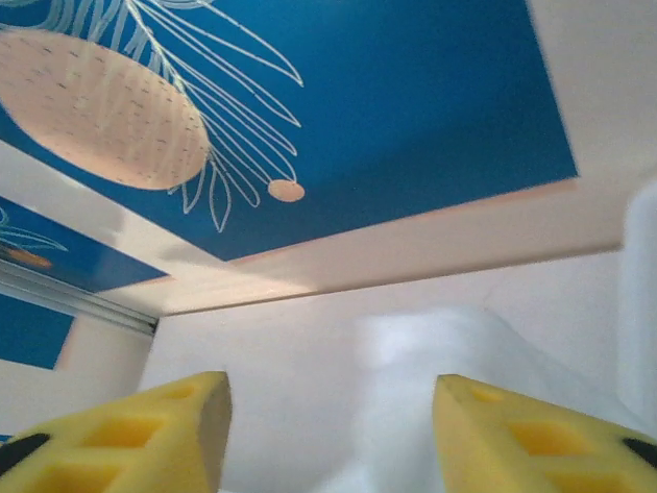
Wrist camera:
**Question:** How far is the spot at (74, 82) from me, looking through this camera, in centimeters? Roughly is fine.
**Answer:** 29

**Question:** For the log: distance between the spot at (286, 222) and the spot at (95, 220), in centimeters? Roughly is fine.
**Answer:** 24

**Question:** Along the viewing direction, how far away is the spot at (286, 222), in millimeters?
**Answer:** 425

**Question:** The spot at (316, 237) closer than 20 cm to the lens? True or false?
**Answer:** false

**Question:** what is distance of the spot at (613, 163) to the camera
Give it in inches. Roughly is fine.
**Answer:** 11

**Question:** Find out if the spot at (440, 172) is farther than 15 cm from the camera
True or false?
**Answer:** true

